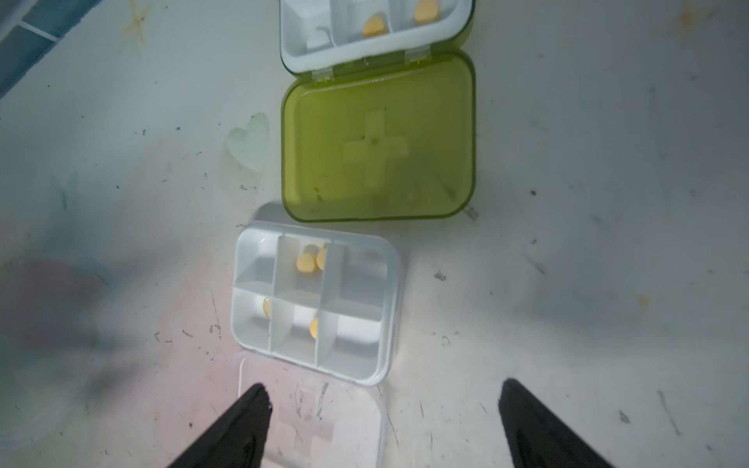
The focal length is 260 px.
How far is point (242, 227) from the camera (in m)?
0.170
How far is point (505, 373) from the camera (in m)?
0.123
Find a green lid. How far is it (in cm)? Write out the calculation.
Location: (378, 153)
Edges: (282, 136), (474, 132)
Span in the image = sqrt((474 - 282)**2 + (136 - 132)**2) = 192 px
Physical span ~ 10.6 cm
Depth = focal length * physical span / span in the image = 260 * 10.6 / 192 = 14.4 cm
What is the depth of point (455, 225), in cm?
12.9
